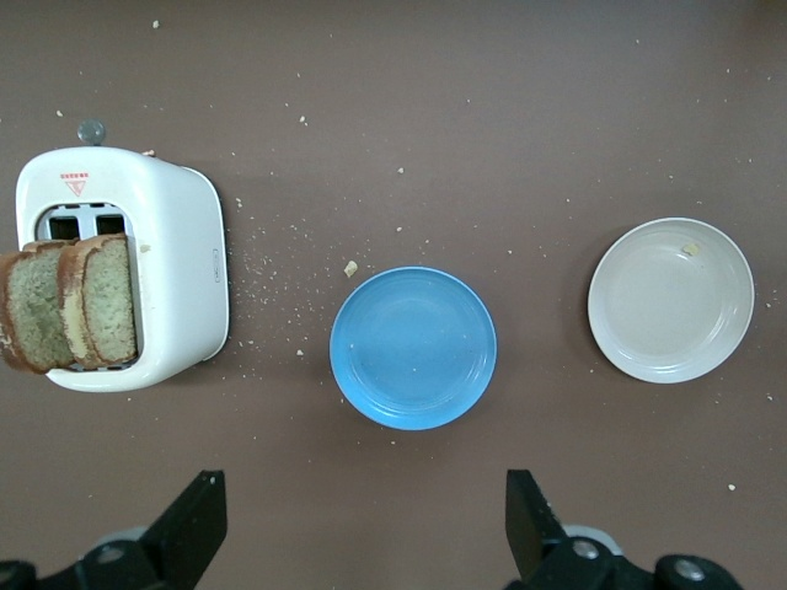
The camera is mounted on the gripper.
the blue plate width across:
0.20 m
